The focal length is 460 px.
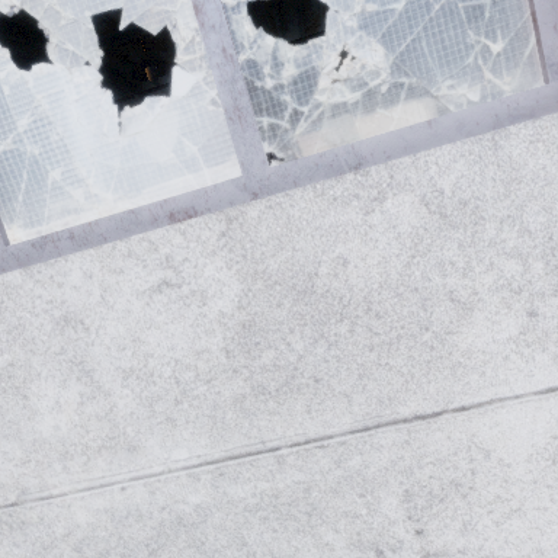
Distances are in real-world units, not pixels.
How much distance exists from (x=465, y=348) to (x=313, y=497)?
85cm

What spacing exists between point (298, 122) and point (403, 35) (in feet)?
15.4

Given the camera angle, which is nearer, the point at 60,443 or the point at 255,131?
the point at 255,131

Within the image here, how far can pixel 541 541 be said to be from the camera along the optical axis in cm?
187

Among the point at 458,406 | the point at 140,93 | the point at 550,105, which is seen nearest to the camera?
the point at 550,105

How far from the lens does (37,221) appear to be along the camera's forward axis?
974 centimetres

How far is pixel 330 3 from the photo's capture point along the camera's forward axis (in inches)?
412

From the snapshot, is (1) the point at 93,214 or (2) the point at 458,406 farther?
(1) the point at 93,214

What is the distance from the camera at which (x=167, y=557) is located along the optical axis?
6.60ft

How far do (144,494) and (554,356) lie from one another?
1.69 m

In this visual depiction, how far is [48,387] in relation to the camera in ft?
6.19

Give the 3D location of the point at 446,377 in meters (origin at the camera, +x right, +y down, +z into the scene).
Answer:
(0.62, 0.36, 1.76)

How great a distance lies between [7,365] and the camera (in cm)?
188

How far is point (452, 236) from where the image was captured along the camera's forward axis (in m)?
1.64

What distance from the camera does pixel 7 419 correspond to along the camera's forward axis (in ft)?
6.34

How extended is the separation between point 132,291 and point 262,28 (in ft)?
35.4

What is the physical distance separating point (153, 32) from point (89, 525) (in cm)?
998

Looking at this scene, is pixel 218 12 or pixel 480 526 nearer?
pixel 218 12

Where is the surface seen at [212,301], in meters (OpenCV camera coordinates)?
(-0.25, 0.08, 1.76)

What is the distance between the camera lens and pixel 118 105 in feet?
42.6

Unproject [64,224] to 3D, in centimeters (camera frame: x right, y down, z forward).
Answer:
(-504, -130, 1075)

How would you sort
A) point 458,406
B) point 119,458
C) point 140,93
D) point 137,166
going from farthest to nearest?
point 137,166 → point 140,93 → point 119,458 → point 458,406

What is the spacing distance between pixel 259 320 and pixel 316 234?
1.27ft
